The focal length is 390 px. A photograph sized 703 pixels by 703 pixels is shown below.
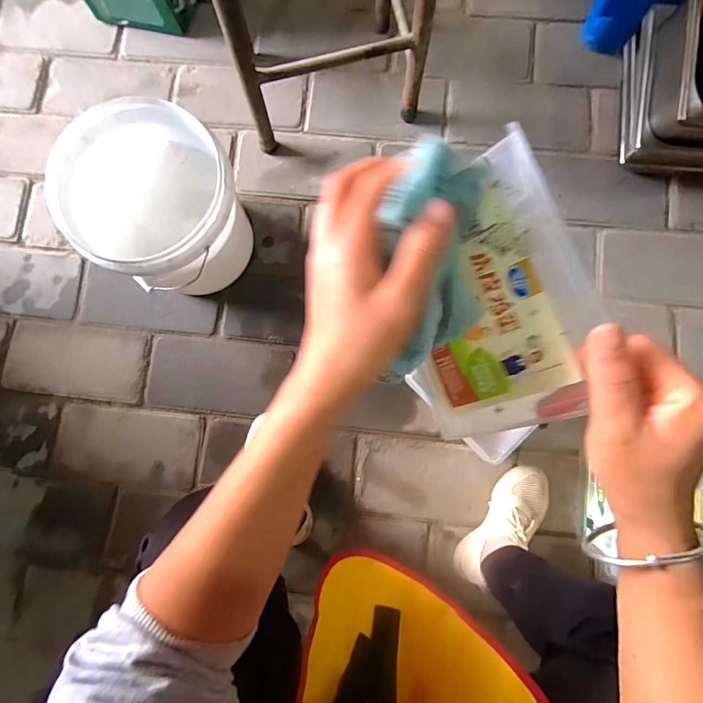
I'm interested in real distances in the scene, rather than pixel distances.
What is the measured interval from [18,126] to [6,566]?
957 millimetres

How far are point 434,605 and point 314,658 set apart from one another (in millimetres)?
155

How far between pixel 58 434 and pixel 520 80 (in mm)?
1212

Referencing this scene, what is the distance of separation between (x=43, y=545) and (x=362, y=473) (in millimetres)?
625

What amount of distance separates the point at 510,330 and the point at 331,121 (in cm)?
78.9

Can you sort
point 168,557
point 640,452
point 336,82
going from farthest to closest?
point 336,82
point 168,557
point 640,452

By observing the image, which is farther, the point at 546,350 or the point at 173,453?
the point at 173,453

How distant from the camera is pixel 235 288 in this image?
0.818m

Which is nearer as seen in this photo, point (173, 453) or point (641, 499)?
point (641, 499)

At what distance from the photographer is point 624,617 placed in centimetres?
25.4

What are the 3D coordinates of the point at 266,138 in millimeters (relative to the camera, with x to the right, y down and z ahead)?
(-169, -421, 779)

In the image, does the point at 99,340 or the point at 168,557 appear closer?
the point at 168,557

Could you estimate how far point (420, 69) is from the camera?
710 millimetres

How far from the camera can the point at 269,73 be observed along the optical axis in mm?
674

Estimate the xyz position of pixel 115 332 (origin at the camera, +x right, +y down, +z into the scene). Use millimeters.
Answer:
(-493, -39, 823)

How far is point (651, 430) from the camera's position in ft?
0.669

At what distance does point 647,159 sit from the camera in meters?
0.737

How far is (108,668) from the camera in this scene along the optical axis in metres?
0.205

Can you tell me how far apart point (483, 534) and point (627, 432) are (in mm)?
573

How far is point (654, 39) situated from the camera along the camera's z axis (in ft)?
2.259

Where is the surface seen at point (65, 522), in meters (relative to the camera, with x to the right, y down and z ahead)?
(-0.553, 0.331, 0.764)

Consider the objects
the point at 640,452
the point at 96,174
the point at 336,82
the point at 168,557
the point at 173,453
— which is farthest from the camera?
the point at 336,82

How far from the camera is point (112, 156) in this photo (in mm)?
625
